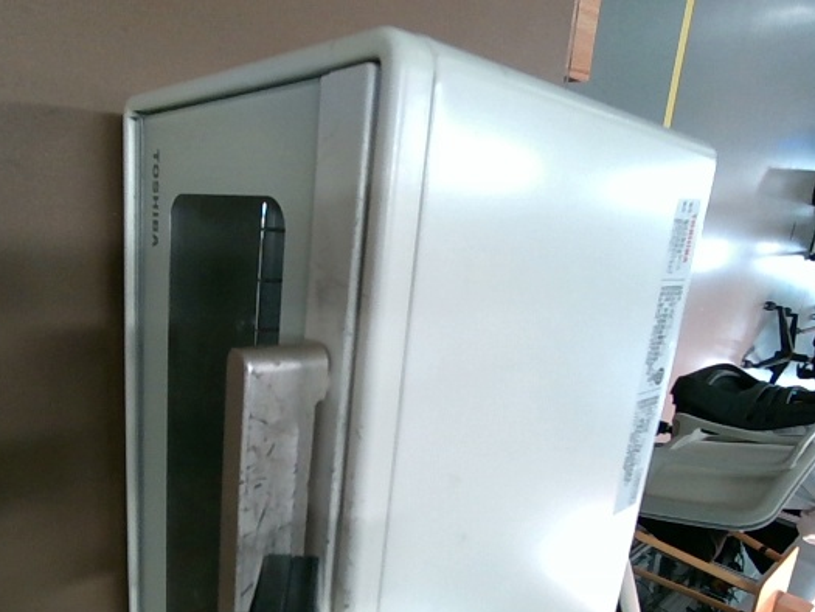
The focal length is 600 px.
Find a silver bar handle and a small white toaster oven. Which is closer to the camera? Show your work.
Silver bar handle: pixel (275, 451), depth ≈ 16.7 cm
Small white toaster oven: pixel (517, 358), depth ≈ 20.0 cm
Depths: 16.7 < 20.0
Closer: silver bar handle
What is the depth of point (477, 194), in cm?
16.9
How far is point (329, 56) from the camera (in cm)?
15.7
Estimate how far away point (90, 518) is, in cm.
33.8
